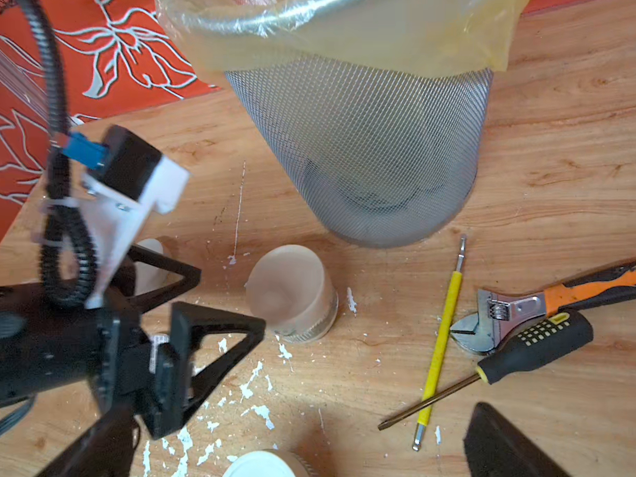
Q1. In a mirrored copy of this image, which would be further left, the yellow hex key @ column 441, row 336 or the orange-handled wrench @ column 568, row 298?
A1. the orange-handled wrench

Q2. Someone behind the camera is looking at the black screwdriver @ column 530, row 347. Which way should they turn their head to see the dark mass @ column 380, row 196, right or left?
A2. left

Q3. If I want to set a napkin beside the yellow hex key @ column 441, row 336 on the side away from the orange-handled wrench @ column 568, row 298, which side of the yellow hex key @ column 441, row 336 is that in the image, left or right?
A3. left

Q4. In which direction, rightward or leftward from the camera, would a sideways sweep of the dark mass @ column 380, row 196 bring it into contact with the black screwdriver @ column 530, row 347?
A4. rightward

